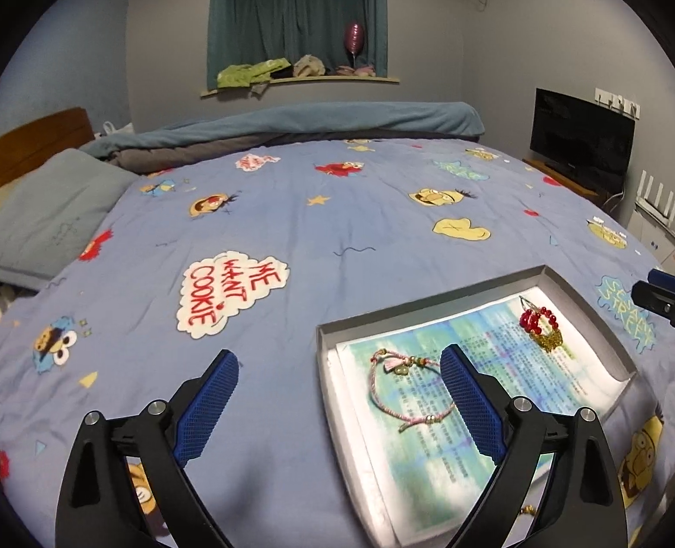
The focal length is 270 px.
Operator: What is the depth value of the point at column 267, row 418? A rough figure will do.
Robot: 19 centimetres.
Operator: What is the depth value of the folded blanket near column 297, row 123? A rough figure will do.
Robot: 93 centimetres.
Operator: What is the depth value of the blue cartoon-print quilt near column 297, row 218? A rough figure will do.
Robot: 46 centimetres.
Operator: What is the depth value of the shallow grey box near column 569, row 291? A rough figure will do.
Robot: 23 centimetres.
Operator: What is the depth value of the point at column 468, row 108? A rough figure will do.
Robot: 97 centimetres.
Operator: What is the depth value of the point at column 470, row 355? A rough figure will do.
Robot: 22 centimetres.
